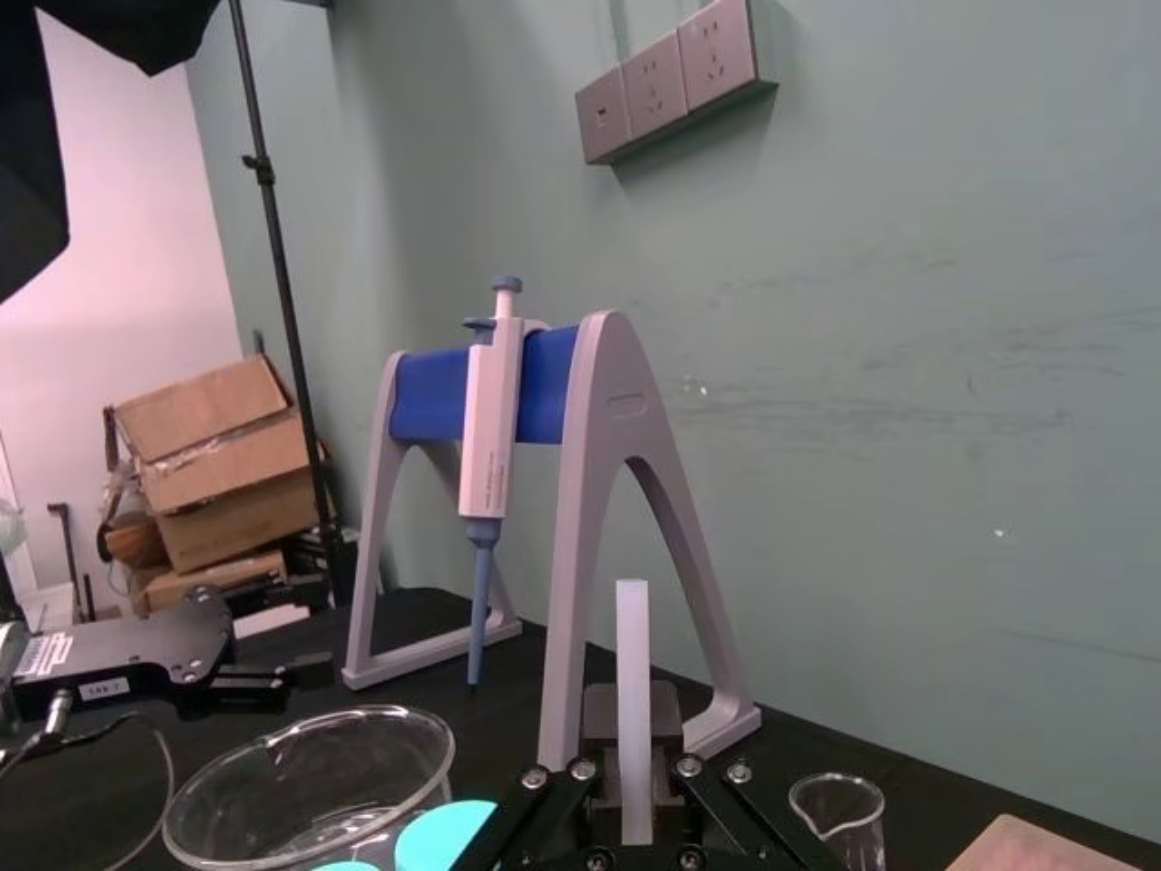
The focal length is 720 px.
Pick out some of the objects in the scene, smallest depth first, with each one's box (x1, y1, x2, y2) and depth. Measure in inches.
cyan round object: [395, 800, 495, 871], 7.8 in
clear glass dish: [163, 706, 455, 871], 11.0 in
clear glass beaker: [789, 773, 885, 871], 12.4 in
pipette stand: [343, 310, 760, 769], 14.7 in
wall power socket: [575, 0, 776, 165], 27.1 in
cardboard box: [143, 552, 287, 612], 63.4 in
cardboard box: [114, 356, 290, 463], 65.9 in
cardboard box: [140, 414, 308, 515], 68.0 in
cardboard box: [158, 468, 317, 572], 68.2 in

